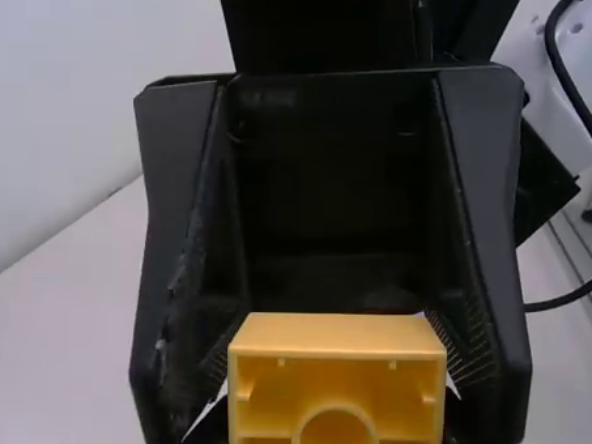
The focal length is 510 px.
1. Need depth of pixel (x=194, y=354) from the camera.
8.4 centimeters
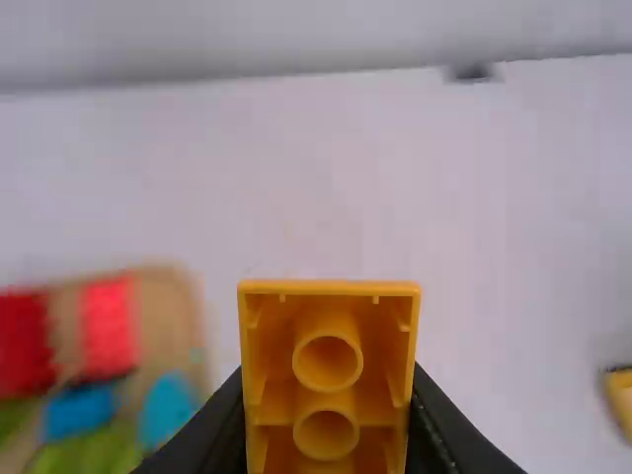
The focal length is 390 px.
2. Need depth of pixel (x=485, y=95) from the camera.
46.7 centimeters
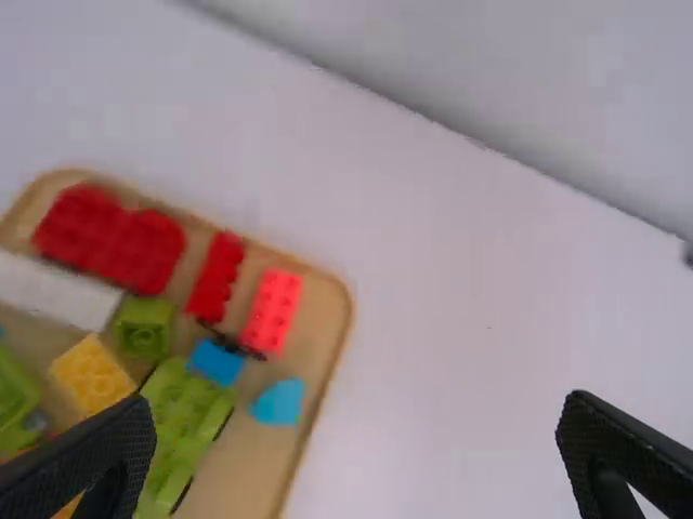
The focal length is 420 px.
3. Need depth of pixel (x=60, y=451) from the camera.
6.7 centimeters
